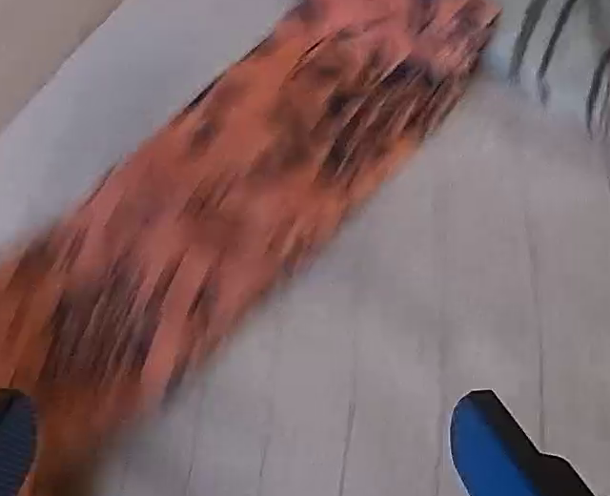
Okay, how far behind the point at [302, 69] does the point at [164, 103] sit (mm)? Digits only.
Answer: 70
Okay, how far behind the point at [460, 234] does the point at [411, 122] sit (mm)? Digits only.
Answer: 33
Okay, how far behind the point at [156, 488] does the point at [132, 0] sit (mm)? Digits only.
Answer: 221
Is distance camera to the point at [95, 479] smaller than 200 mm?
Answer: No.
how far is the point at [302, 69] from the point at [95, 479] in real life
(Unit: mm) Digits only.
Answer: 218
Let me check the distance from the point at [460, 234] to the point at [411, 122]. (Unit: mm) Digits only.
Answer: 58
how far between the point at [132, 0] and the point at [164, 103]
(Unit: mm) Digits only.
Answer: 170
